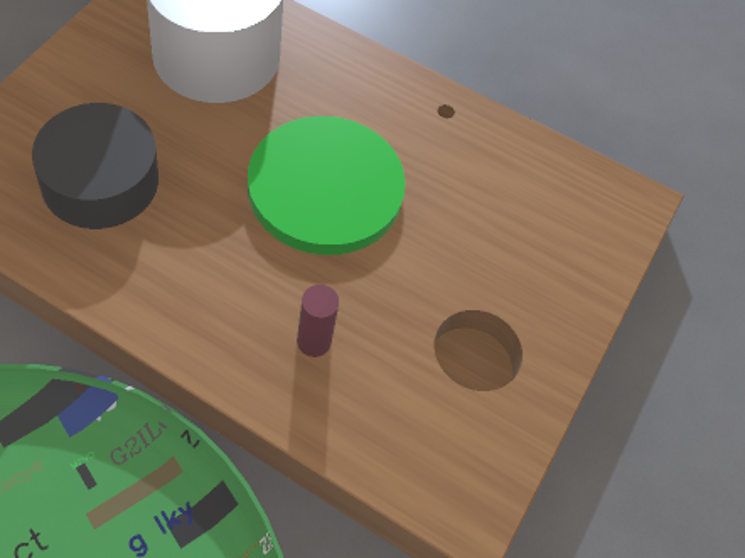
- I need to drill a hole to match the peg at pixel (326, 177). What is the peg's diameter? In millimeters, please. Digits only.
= 51
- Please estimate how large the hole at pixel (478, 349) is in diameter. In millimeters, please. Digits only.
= 26
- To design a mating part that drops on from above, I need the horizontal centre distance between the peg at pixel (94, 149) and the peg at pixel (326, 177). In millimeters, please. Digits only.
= 73
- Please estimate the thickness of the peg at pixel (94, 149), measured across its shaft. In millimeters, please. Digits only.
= 37
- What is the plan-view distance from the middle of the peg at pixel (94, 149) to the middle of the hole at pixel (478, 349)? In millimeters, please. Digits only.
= 130
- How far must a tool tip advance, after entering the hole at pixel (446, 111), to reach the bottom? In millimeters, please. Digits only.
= 6
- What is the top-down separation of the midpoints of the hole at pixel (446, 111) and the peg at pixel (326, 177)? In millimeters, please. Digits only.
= 55
